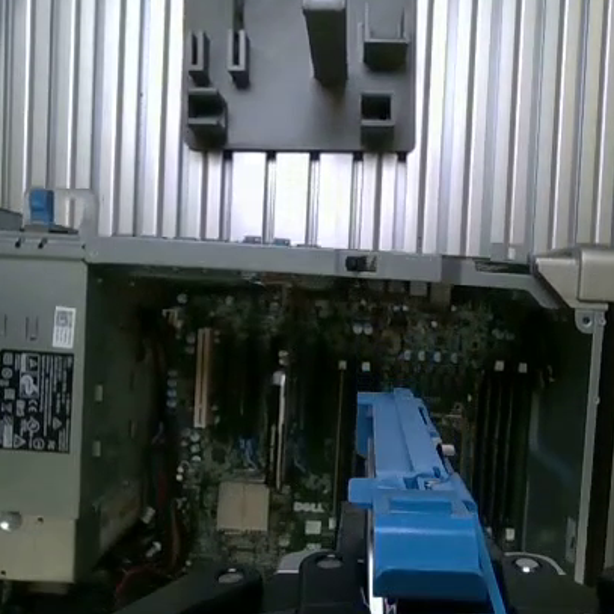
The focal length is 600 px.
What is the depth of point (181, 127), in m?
0.536
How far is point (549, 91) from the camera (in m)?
0.552
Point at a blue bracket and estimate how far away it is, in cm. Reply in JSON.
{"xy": [433, 558], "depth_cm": 10.9}
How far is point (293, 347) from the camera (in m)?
0.525
